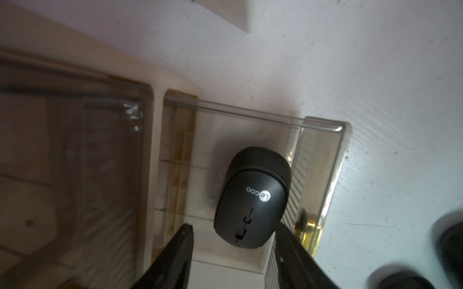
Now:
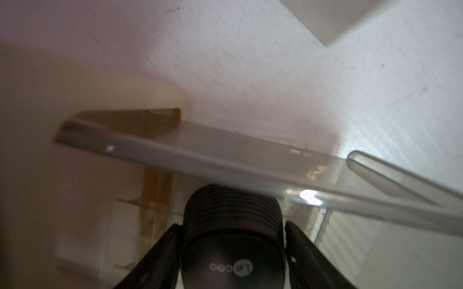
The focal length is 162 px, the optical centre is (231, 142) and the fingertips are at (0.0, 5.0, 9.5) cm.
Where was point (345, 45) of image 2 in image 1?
[259, 29]
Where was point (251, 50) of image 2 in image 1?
[205, 46]
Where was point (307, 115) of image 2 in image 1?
[248, 77]
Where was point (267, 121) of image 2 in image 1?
[224, 87]
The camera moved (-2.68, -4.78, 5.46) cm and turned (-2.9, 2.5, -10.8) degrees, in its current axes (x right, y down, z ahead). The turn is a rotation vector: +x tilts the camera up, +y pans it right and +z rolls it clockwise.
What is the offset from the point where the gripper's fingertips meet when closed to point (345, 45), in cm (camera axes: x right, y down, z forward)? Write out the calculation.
Same point in image 1: (259, 29)
Lens distortion: small
Without the rotation = (259, 29) rotated by (2.9, -2.5, 10.8) degrees = (275, 24)
Parallax in x = 275 - 345 = -70 px
Pixels from centre = 275 - 231 = 44 px
Depth = (focal length * move right - pixels from centre * move ahead) / parallax = (162 * (-2.68) - 44 * 5.46) / (-70) = (-434.16 - 240.24) / (-70) = -674.4 / (-70) = 9.6 cm
Right of the camera: about 6.8 cm
Down from the camera: about -5.4 cm
Offset = (right, down, depth) - fingertips = (6.8, -5.4, 9.6) - (0.0, 5.0, 9.5) = (6.8, -10.4, 0.1) cm
Between the fingers? no
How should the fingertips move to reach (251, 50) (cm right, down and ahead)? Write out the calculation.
Same point in image 1: (205, 46)
Lens distortion: small
Without the rotation = (205, 46) rotated by (2.9, -2.5, 10.8) degrees = (217, 30)
Parallax in x = 217 - 251 = -34 px
Pixels from centre = 217 - 231 = -14 px
Depth = (focal length * move right - pixels from centre * move ahead) / parallax = (162 * (-2.68) - (-14) * 5.46) / (-34) = (-434.16 - (-76.44)) / (-34) = -357.72 / (-34) = 10.5 cm
Right of the camera: about 1.3 cm
Down from the camera: about -5.6 cm
Offset = (right, down, depth) - fingertips = (1.3, -5.6, 10.5) - (0.0, 5.0, 9.5) = (1.3, -10.6, 1.0) cm
Between the fingers? no
